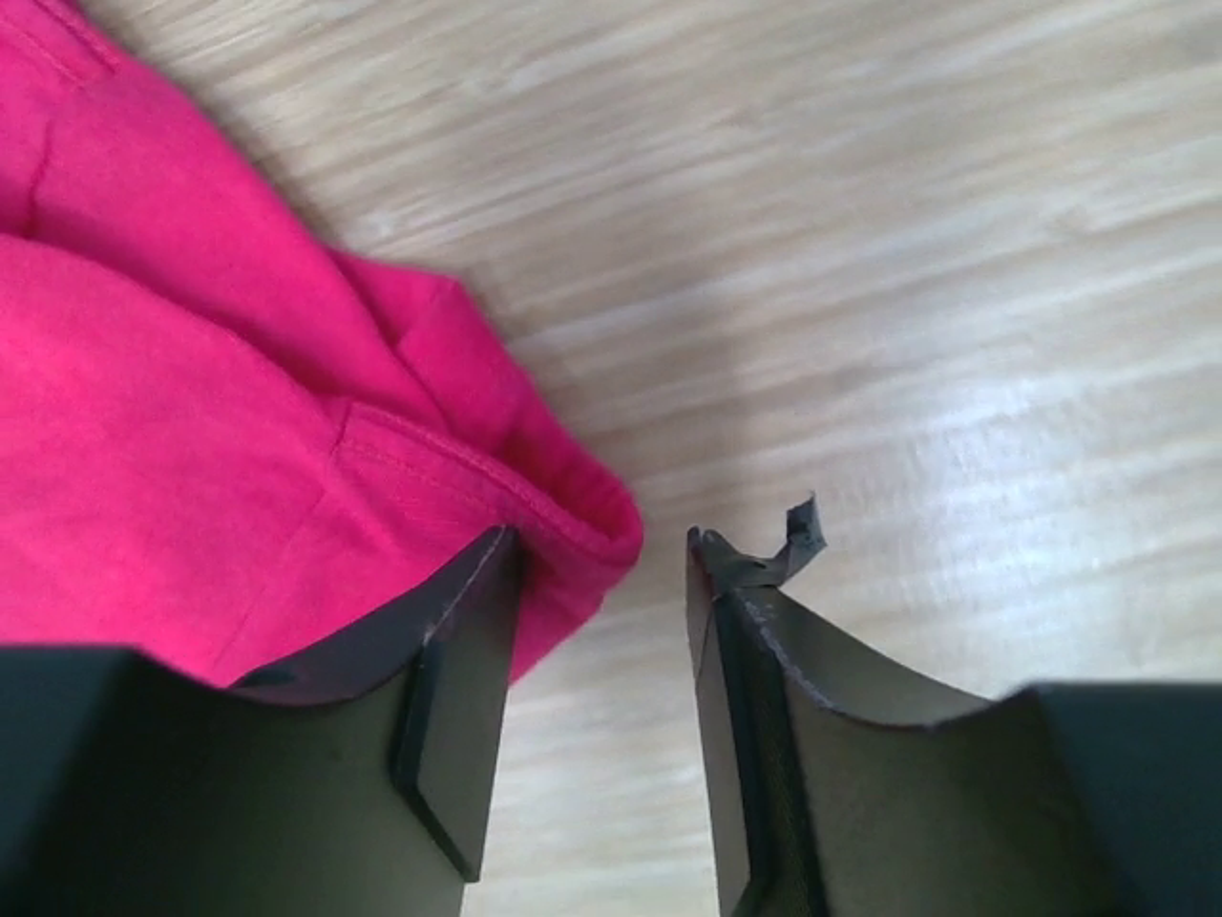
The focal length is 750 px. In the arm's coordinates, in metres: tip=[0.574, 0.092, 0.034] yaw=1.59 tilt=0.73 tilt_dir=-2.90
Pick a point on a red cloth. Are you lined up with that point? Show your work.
Red cloth: at (260, 425)
Where the gripper would land if lowered straight down: (601, 546)
Offset right in the image ≈ -0.074 m
Offset up in the image ≈ 0.023 m
Image right, in the arm's axes = (cos(yaw), sin(yaw)) = (cos(1.59), sin(1.59)) = (-0.019, 1.000)
Image up, in the arm's axes = (-sin(yaw), cos(yaw)) = (-1.000, -0.019)
Move = offset right · image right + offset up · image up = -0.074 · (-0.019, 1.000) + 0.023 · (-1.000, -0.019) = (-0.022, -0.074) m
Target = tip + move = (0.574, 0.092) + (-0.022, -0.074) = (0.552, 0.018) m
Distance to move = √((-0.022)² + (-0.074)²) = 0.077 m
Lined up (within 0.02 m)? 0.077 ≥ 0.02, so no
